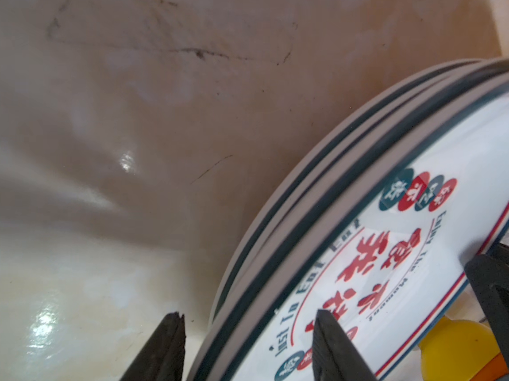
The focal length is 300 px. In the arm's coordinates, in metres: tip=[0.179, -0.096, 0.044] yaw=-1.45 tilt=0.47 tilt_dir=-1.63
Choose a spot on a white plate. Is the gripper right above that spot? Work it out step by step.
White plate: pixel (325, 153)
Going straight down, the gripper lands at: (200, 245)
Gap right in the picture ≈ 0.035 m
Gap up in the picture ≈ 0.046 m
Picture right, in the arm's axes = (cos(yaw), sin(yaw)) = (cos(-1.45), sin(-1.45)) = (0.121, -0.993)
Picture up, in the arm's axes = (-sin(yaw), cos(yaw)) = (0.993, 0.121)
Move = gap right × picture right + gap up × picture up = 0.035 × (0.121, -0.993) + 0.046 × (0.993, 0.121) = (0.050, -0.029) m
New position = tip + move = (0.179, -0.096) + (0.050, -0.029) = (0.229, -0.125) m
Distance to move = √(0.050² + (-0.029)²) = 0.058 m
Lined up (within 0.02 m)? 0.058 ≥ 0.02, so no
